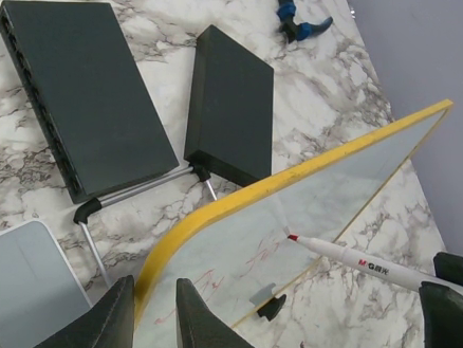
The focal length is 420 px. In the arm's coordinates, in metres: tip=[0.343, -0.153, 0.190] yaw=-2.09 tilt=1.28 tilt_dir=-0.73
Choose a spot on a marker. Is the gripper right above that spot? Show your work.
Marker: at (406, 277)
Where the gripper would land: (155, 288)
Offset right in the picture ≈ 0.124 m
Offset up in the picture ≈ 0.015 m
Picture right, in the arm's axes = (cos(yaw), sin(yaw)) = (cos(-2.09), sin(-2.09)) = (-0.496, -0.868)
Picture up, in the arm's axes = (-sin(yaw), cos(yaw)) = (0.868, -0.496)
Move = offset right · picture right + offset up · picture up = 0.124 · (-0.496, -0.868) + 0.015 · (0.868, -0.496) = (-0.048, -0.115) m
Goal = tip + move = (0.343, -0.153) + (-0.048, -0.115) = (0.295, -0.268) m
Length of the move = √((-0.048)² + (-0.115)²) = 0.125 m
Lined up (within 0.02 m)? 0.125 ≥ 0.02, so no
